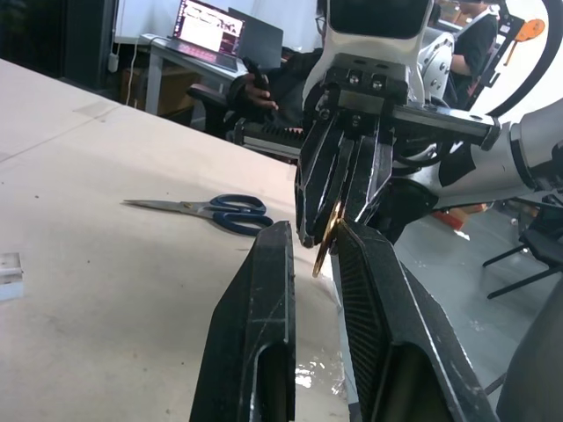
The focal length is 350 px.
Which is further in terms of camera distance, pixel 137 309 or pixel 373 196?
pixel 137 309

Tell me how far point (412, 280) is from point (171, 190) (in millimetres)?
393

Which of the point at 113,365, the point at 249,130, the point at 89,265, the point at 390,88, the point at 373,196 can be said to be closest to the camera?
the point at 373,196

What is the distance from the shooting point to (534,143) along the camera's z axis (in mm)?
265

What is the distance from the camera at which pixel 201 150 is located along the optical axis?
55.0 cm

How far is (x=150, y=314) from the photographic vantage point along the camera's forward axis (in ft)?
0.874

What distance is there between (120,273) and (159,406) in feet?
0.384

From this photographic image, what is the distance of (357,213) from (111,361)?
0.674 ft

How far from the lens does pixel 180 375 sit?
235 mm

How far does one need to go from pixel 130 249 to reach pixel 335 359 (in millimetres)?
207

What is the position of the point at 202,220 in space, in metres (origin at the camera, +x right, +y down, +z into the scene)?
(-0.091, 0.007, 0.396)

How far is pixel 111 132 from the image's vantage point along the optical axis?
494mm

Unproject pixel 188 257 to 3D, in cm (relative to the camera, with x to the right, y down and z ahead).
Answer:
(-9.1, 4.2, 33.6)

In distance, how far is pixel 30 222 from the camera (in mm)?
298

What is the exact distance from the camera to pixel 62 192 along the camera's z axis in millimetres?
347

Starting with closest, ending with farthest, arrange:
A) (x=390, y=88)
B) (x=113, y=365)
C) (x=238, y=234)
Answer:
(x=390, y=88), (x=113, y=365), (x=238, y=234)

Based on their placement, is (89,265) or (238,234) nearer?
(89,265)

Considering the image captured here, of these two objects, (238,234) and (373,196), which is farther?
(238,234)

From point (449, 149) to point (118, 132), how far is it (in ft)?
1.473

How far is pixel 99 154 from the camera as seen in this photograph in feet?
1.429

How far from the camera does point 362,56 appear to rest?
16.2 centimetres

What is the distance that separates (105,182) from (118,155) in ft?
0.244

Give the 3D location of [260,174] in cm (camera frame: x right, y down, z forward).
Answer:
(-3.5, -6.3, 55.4)
